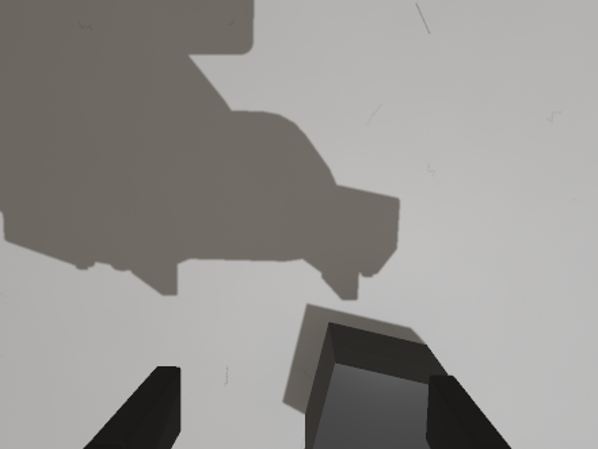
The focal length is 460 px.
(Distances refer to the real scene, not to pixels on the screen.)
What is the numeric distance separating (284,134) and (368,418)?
4.78 inches

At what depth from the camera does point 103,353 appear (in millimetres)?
215

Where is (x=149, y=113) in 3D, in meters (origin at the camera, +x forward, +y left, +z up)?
(0.203, 0.066, 0.049)

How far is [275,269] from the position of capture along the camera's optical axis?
0.687 ft

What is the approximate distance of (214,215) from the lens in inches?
8.16

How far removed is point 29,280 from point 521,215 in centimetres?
22.7

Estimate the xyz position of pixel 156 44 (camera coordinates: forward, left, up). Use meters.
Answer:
(0.200, 0.062, 0.078)

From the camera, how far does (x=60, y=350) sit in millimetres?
215

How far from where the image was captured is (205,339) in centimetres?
21.4

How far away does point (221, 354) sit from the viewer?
0.21 meters

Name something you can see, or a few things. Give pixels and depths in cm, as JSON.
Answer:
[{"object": "cube", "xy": [372, 415], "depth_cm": 16.6}]

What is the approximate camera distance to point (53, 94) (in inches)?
7.99

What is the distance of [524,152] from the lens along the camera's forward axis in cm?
20.2

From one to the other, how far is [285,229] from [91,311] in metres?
0.10

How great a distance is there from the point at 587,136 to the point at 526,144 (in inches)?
1.06
